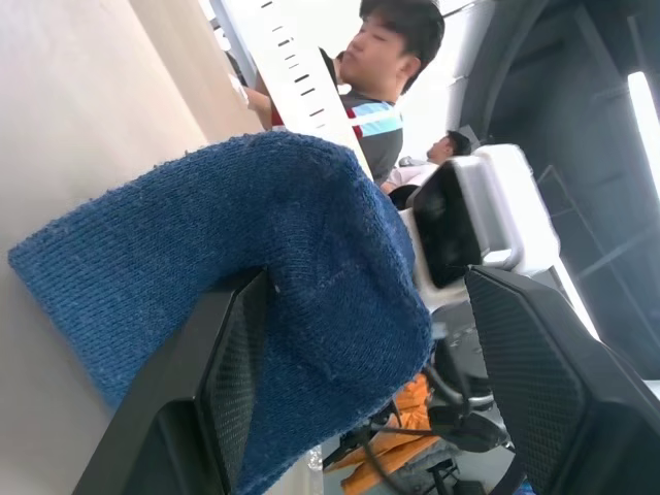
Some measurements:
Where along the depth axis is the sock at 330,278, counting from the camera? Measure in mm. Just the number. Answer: 98
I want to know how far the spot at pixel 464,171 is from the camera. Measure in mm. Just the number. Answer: 141
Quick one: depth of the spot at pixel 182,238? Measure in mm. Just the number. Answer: 94
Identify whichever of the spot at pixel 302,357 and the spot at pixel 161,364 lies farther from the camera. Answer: spot at pixel 302,357
